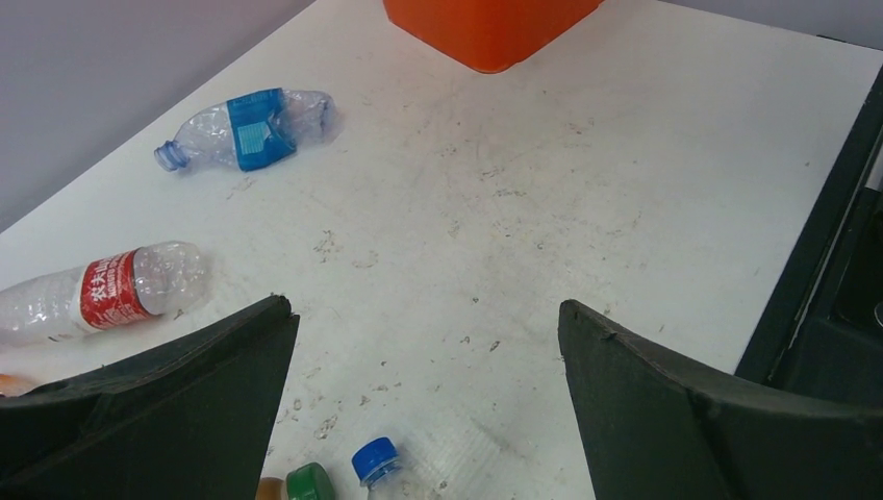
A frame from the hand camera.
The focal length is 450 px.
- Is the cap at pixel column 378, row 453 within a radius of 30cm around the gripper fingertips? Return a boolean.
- True
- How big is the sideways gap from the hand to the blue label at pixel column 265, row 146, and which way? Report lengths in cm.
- Maybe 19.4cm to the left.
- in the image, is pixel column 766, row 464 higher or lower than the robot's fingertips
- In the image, pixel column 766, row 464 appears lower than the robot's fingertips.
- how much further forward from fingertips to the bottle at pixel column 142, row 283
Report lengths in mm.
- I'd say 145mm.
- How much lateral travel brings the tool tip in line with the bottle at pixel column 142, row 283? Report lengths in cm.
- Should be 25.8cm to the left.
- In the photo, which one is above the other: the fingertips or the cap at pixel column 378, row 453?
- The fingertips appear above the cap at pixel column 378, row 453 in the photo.
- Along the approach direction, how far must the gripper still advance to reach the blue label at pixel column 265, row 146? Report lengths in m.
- 0.329m or so.
